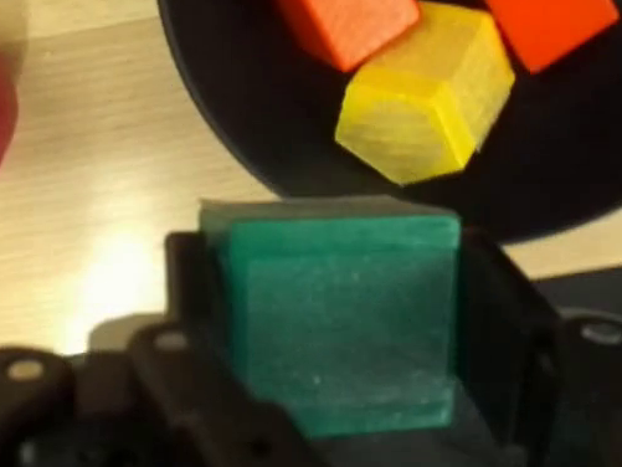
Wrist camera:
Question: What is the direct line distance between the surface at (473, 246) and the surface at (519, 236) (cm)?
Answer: 11.8 cm

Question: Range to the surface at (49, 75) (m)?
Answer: 0.294 m

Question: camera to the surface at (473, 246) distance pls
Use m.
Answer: 0.156 m

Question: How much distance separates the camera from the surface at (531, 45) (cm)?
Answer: 27.3 cm

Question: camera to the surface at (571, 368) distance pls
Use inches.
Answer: 4.6 in

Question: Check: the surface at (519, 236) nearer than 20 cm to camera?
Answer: no

